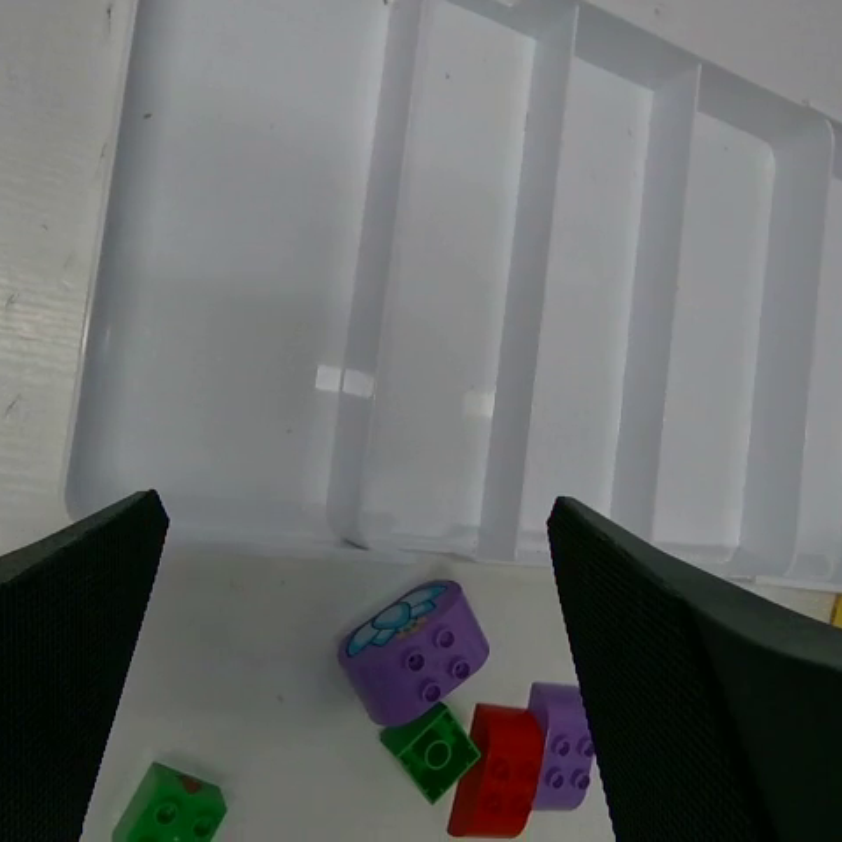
Input: Determine how far the end effector tips are from the purple brick at pixel x=423, y=644. Give it in centimeters. A rough figure will do. Tell me briefly.
Output: The gap is 15 centimetres.
Input: Determine how far the end effector tips are from the small green block at pixel x=430, y=746. Give it in centimeters. A rough figure will do. Tell me briefly.
Output: The gap is 20 centimetres.
